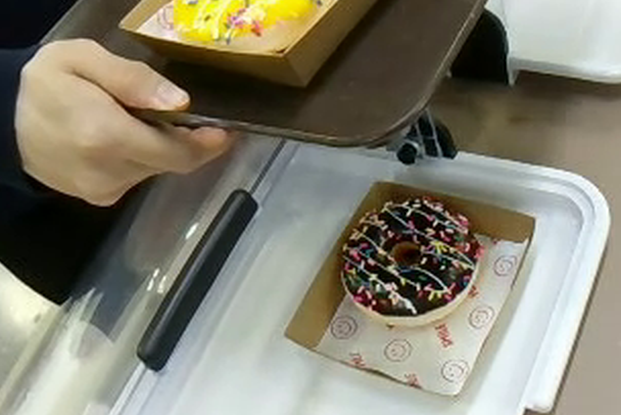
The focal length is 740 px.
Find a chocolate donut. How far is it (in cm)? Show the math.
Pixel: (413, 252)
Edge pixels: (382, 316), (438, 202)
Apparent size = √((438 − 382)² + (316 − 202)²) = 127 px
Real size ≈ 8.9 cm
Distance = focal length × real size ÷ apparent size = 740 × 8.9 ÷ 127 = 51.9 cm
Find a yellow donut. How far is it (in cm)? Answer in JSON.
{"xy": [250, 1], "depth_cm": 37.0}
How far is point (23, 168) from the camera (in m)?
0.379
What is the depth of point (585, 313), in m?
0.492
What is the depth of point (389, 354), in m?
0.483
